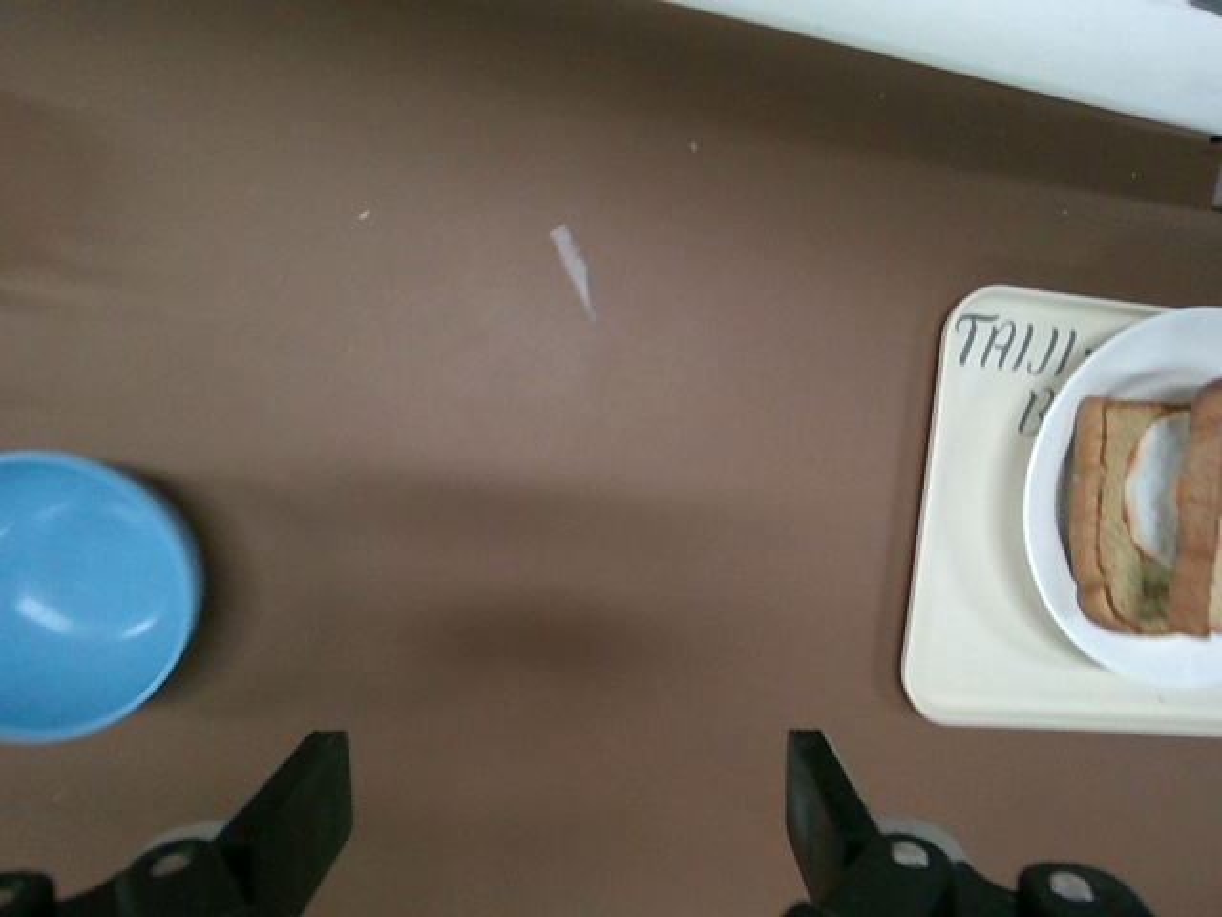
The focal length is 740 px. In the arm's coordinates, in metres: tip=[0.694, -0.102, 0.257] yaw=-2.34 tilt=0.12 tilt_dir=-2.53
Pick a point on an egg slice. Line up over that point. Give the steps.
Egg slice: pixel (1152, 514)
Spot straight below the gripper: (546, 528)
Gap right in the image ≈ 0.349 m
Gap up in the image ≈ 0.001 m
Image right, in the arm's axes = (cos(yaw), sin(yaw)) = (cos(-2.34), sin(-2.34)) = (-0.696, -0.718)
Image up, in the arm's axes = (-sin(yaw), cos(yaw)) = (0.718, -0.696)
Move = gap right × image right + gap up × image up = 0.349 × (-0.696, -0.718) + 0.001 × (0.718, -0.696) = (-0.242, -0.251) m
Goal = tip + move = (0.694, -0.102) + (-0.242, -0.251) = (0.452, -0.353) m
Length of the move = √((-0.242)² + (-0.251)²) = 0.349 m
Lined up already (within 0.02 m)? 0.349 ≥ 0.02, so no
